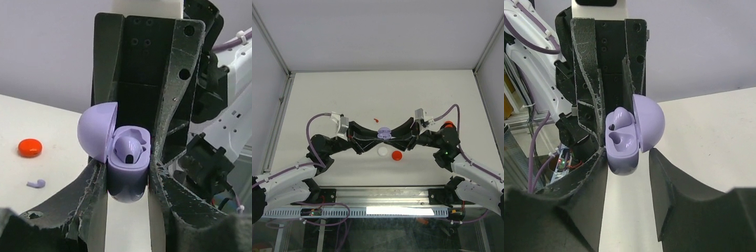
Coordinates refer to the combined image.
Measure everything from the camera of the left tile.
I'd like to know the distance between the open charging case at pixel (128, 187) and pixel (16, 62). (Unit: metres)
0.746 metres
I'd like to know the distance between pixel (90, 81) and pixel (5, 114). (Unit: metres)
0.239 metres
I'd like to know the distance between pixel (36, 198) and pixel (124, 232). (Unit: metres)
0.164 metres
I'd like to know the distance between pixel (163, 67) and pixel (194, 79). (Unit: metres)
0.026 metres
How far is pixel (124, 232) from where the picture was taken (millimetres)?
458 millimetres
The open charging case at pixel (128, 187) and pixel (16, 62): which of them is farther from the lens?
pixel (16, 62)
